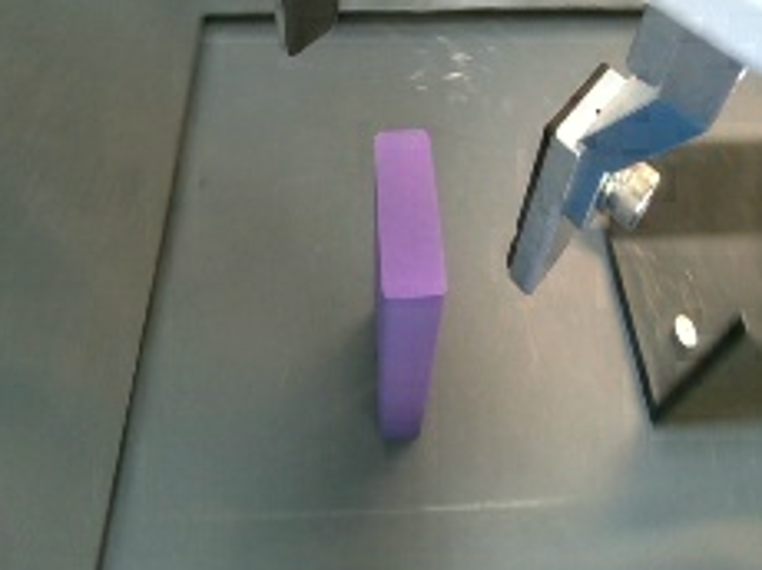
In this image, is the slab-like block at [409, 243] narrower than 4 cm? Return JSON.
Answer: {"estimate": true}
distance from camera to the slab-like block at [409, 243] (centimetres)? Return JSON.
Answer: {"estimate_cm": 17.1}
